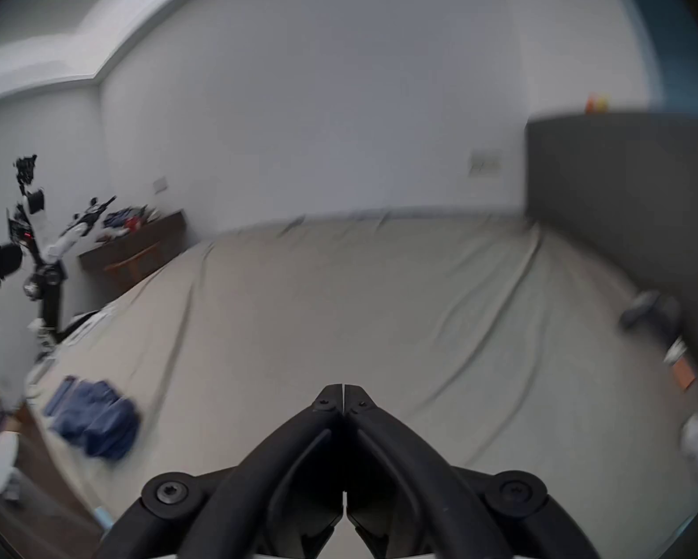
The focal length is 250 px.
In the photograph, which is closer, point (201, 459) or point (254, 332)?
point (201, 459)

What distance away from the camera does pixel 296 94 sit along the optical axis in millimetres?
1089

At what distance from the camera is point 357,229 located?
3.576 feet

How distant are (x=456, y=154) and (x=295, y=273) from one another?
3.332 ft

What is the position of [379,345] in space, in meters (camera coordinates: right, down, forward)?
(0.058, 0.123, 0.455)

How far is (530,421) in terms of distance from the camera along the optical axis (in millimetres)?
257

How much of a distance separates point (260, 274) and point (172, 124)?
4.782ft

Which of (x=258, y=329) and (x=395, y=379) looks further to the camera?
(x=258, y=329)

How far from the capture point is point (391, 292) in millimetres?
612

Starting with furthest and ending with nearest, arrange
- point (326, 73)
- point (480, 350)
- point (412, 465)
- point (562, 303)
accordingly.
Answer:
point (326, 73) → point (562, 303) → point (480, 350) → point (412, 465)

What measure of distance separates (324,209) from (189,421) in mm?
1255

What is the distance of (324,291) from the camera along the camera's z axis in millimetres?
658

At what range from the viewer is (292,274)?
2.571 ft

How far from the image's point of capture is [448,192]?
3.997ft

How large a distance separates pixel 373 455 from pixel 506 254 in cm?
81.5

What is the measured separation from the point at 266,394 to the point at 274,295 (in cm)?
33.8

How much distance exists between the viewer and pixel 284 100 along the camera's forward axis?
1.113 metres

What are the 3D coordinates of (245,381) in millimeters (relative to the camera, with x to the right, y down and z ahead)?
(-189, 186, 407)

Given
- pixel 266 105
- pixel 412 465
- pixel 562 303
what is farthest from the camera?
pixel 266 105

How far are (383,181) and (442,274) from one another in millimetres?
798

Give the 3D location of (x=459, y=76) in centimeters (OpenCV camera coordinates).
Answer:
(55.9, -101.5, 90.3)

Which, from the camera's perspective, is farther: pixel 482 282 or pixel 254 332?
pixel 482 282

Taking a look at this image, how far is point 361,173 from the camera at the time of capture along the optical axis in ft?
4.134
